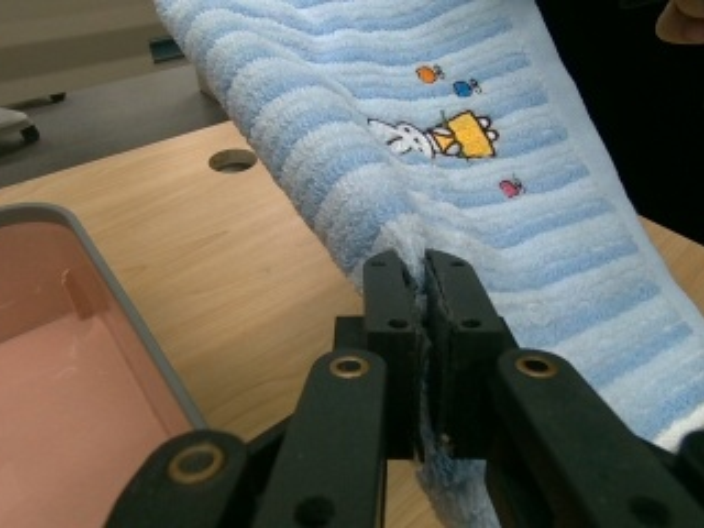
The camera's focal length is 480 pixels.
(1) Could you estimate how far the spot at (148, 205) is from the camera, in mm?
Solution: 439
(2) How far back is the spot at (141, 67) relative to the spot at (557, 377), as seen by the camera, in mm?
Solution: 1294
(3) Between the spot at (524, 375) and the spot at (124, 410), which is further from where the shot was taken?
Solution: spot at (124, 410)
